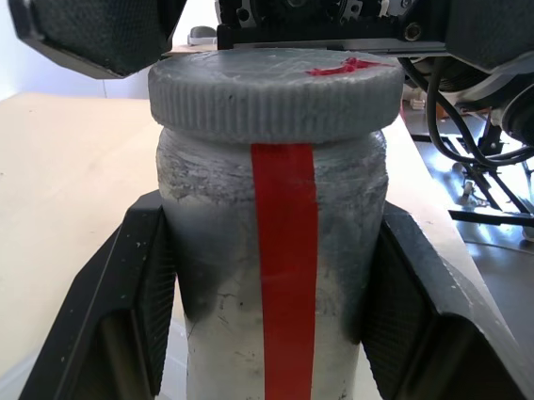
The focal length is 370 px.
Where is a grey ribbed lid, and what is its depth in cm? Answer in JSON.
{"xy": [258, 94], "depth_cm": 5.6}
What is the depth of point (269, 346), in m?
0.07
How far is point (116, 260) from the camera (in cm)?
6.7
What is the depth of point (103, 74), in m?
0.07
